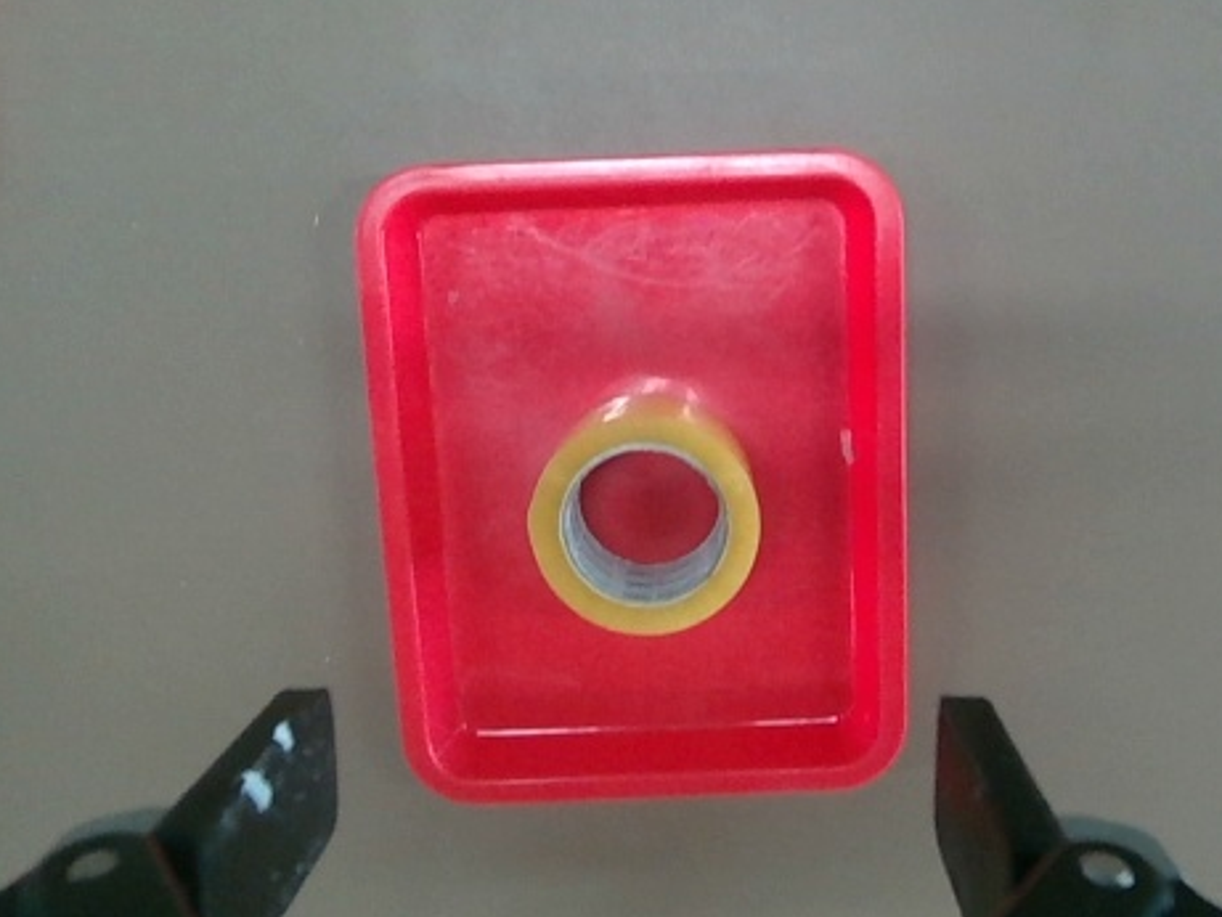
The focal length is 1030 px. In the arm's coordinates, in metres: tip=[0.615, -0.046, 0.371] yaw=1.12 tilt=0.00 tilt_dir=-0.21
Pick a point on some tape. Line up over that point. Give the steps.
Tape: at (634, 597)
Where the gripper would land: (686, 377)
Error right in the picture: about -0.027 m
Error up in the picture: about -0.105 m
Picture right, in the arm's axes = (cos(yaw), sin(yaw)) = (cos(1.12), sin(1.12)) = (0.436, 0.900)
Picture up, in the arm's axes = (-sin(yaw), cos(yaw)) = (-0.900, 0.436)
Move = error right * picture right + error up * picture up = -0.027 * (0.436, 0.900) + (-0.105) * (-0.900, 0.436) = (0.083, -0.070) m
Target = tip + move = (0.615, -0.046) + (0.083, -0.070) = (0.698, -0.116) m
Distance to move = sqrt(0.083^2 + (-0.070)^2) = 0.109 m
Lined up before the move (within 0.02 m)? 0.109 >= 0.02, so no
